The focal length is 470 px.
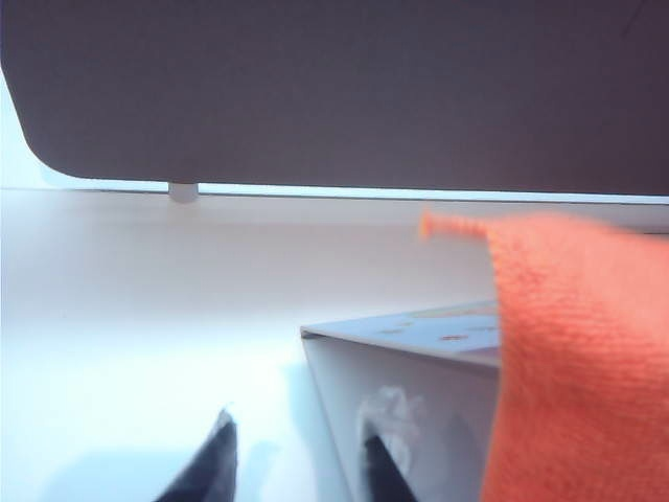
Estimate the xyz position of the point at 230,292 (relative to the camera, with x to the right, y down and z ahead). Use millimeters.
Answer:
(-84, 30, 351)

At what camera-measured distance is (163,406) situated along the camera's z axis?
0.287 metres

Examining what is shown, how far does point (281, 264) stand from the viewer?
0.379 meters

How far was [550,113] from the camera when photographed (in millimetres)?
400

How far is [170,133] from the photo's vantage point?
34.9cm

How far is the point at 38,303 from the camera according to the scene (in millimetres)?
314

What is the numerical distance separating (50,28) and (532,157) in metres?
0.383

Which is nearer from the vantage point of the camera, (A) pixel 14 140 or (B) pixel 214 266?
(B) pixel 214 266

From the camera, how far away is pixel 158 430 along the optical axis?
0.277 m

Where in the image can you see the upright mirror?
(408, 403)

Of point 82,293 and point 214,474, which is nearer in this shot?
point 214,474

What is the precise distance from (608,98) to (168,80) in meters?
0.349

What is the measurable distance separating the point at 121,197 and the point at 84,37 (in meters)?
0.137

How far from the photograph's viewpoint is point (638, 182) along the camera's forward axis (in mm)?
497

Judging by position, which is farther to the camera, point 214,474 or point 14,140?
point 14,140

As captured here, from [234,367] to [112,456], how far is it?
83 mm

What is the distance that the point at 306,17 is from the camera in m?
0.301

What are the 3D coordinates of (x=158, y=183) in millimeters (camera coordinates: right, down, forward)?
(-156, -58, 401)
